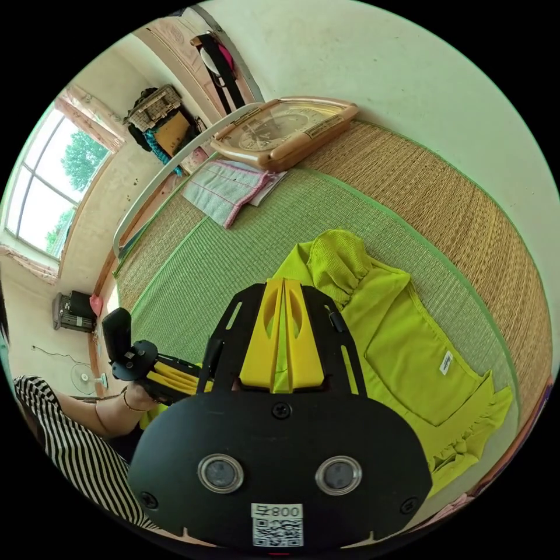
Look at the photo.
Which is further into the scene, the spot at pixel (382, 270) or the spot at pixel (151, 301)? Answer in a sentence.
Seen from the camera, of the spot at pixel (382, 270) and the spot at pixel (151, 301) the further one is the spot at pixel (151, 301).
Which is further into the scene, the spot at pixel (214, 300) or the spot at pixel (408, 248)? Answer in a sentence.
Seen from the camera, of the spot at pixel (214, 300) and the spot at pixel (408, 248) the further one is the spot at pixel (214, 300).
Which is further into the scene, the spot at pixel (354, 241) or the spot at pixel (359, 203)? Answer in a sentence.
Seen from the camera, of the spot at pixel (354, 241) and the spot at pixel (359, 203) the further one is the spot at pixel (359, 203).
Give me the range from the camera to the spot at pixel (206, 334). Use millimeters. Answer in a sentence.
The distance from the camera to the spot at pixel (206, 334) is 283 mm.
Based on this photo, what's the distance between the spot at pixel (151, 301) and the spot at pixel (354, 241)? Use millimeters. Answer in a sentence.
Going straight from the spot at pixel (151, 301) to the spot at pixel (354, 241) covers 489 mm.
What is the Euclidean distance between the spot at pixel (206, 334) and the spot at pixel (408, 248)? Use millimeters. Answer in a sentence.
The distance from the spot at pixel (206, 334) to the spot at pixel (408, 248) is 379 mm.
